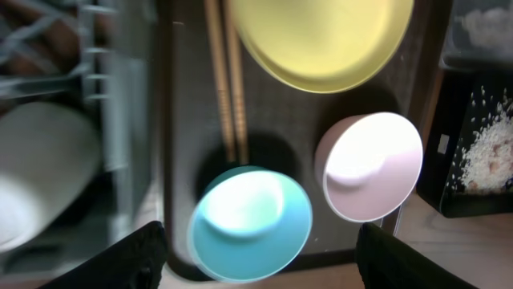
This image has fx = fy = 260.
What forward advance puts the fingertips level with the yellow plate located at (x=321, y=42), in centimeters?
about 21.0 centimeters
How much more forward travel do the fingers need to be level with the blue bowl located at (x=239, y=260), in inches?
about 4.9 inches
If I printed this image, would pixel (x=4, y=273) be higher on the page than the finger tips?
no
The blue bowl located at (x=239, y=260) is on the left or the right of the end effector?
left
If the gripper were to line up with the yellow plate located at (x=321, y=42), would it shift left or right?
right
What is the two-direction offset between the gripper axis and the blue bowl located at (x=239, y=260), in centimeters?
2.0 centimeters to the left and 16.0 centimeters down
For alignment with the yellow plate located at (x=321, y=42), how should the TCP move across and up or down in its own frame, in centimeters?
6.4 centimeters to the right and 5.0 centimeters up
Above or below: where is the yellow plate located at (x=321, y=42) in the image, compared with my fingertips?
above
